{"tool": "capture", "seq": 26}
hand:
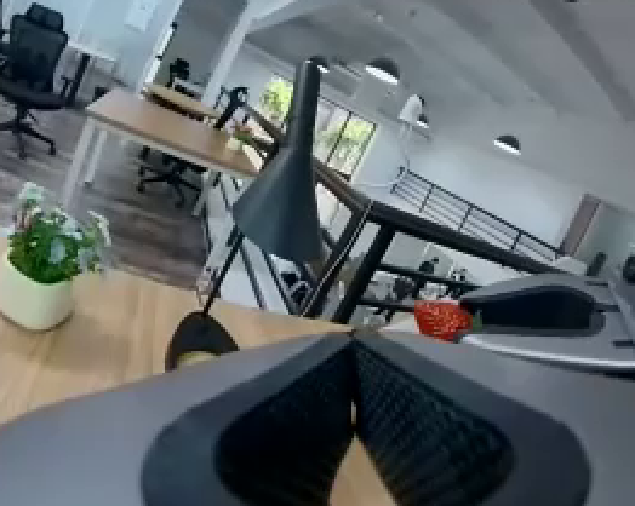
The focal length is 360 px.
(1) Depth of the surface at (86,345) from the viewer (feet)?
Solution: Roughly 1.7 feet from the viewpoint.
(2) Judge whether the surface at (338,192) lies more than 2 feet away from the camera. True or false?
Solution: true
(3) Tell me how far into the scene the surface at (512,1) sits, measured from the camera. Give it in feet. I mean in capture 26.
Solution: Somewhere near 9.2 feet.
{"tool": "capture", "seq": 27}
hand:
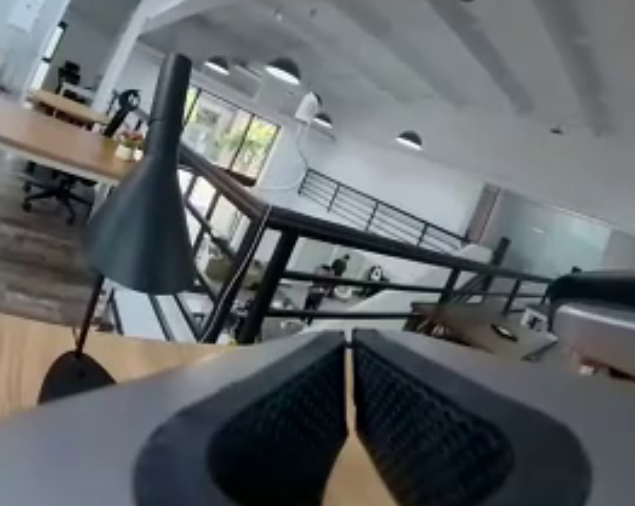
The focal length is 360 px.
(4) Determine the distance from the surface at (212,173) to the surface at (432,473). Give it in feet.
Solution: Close to 5.5 feet.
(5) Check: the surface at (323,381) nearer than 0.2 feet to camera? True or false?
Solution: false
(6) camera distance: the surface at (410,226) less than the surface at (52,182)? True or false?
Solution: false
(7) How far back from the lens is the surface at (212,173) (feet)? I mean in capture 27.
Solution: Roughly 5.3 feet.
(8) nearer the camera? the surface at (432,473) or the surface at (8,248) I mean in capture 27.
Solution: The surface at (432,473) is nearer the lens.
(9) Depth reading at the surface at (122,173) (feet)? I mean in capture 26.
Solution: Approximately 10.0 feet.
